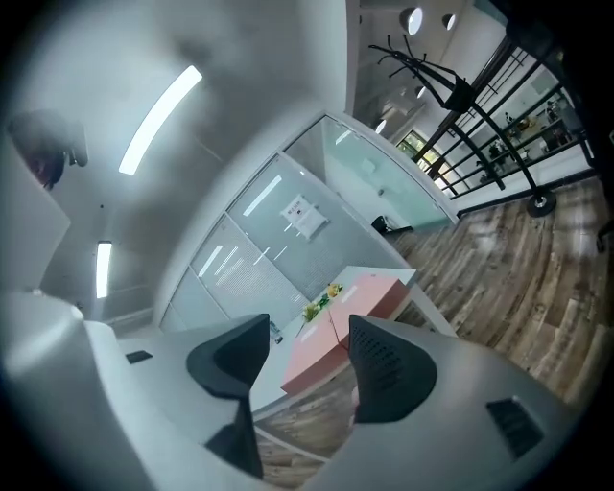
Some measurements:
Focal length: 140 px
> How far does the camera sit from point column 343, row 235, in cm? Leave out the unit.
163.3
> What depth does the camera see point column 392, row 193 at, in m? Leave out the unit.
2.073
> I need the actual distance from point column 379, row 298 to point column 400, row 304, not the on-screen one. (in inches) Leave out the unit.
2.9
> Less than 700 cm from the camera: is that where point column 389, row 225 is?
yes
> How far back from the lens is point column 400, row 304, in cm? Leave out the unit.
35.7
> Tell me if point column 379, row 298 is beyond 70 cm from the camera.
no
